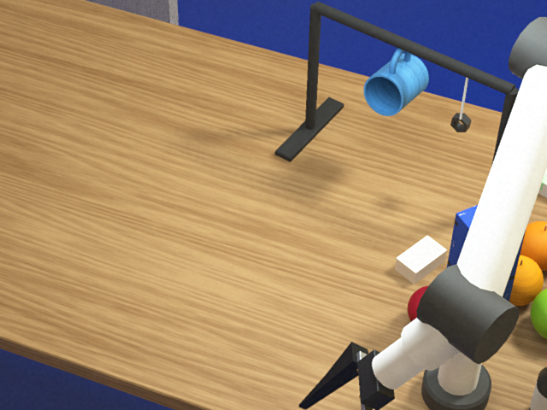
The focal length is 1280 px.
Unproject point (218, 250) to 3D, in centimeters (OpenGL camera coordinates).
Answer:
(-8.2, -6.8, -191.8)

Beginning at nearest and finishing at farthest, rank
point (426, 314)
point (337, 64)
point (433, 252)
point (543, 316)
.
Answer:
point (426, 314) → point (543, 316) → point (433, 252) → point (337, 64)

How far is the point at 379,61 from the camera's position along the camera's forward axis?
3.59 metres

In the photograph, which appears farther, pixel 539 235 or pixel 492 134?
pixel 492 134

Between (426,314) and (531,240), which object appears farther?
(531,240)

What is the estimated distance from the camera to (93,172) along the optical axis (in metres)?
2.03

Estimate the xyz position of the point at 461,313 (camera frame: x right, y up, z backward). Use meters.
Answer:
(0.184, -0.107, -1.257)

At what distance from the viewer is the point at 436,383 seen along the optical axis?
5.622ft

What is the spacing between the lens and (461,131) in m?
1.90

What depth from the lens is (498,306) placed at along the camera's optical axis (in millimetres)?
1254

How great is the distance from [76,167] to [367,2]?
1.91 meters

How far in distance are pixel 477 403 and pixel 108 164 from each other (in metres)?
0.71

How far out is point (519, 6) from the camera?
148.27 inches

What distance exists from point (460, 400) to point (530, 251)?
0.922 feet

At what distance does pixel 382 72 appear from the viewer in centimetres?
188.1

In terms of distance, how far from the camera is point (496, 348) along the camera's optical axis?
129.3 cm

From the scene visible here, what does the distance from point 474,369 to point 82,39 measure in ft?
3.21
